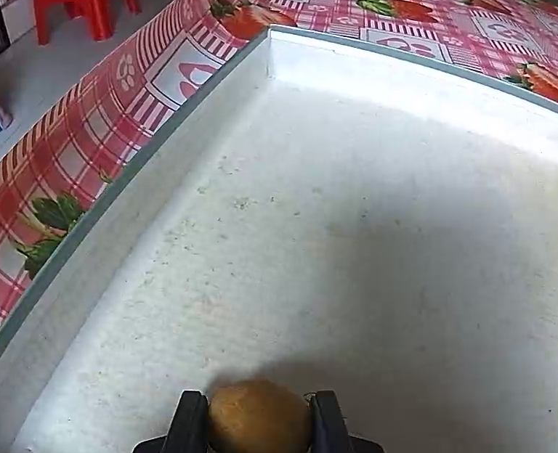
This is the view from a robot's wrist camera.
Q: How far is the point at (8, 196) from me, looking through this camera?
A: 0.138 m, roughly.
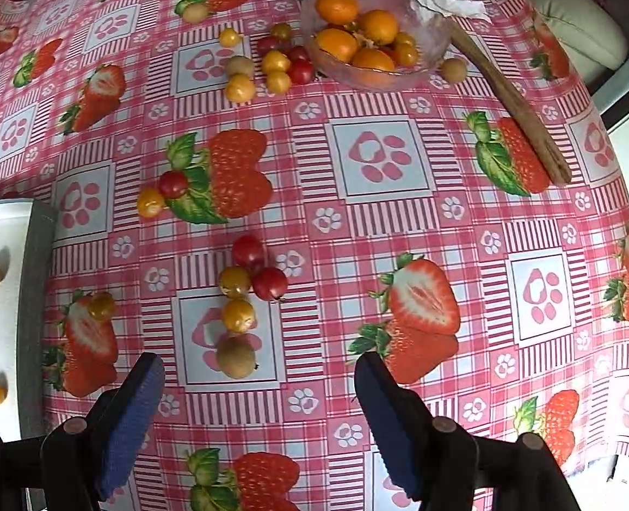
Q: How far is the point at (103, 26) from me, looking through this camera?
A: 0.278 m, roughly.
